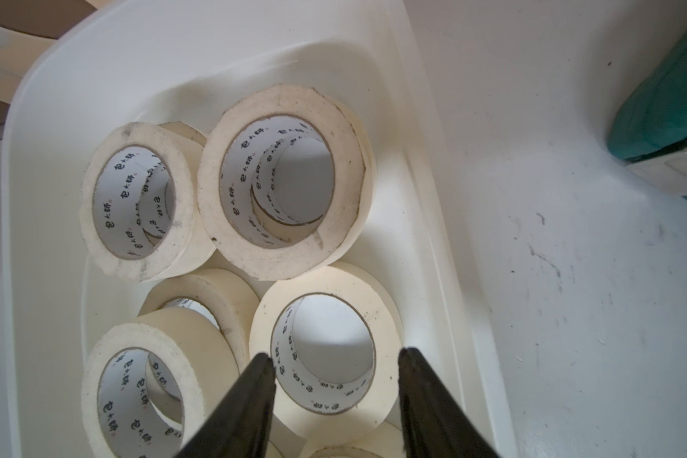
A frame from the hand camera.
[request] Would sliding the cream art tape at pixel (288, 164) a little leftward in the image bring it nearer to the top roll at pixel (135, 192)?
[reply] yes
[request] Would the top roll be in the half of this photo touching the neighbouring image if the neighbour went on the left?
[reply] yes
